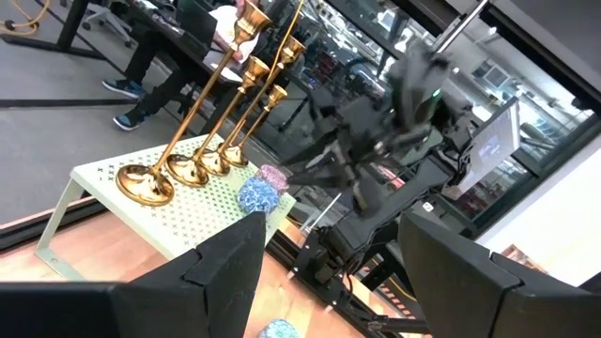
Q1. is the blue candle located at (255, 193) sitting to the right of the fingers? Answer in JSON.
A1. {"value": false}

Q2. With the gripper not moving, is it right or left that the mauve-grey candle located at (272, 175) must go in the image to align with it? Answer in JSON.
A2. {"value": "right"}

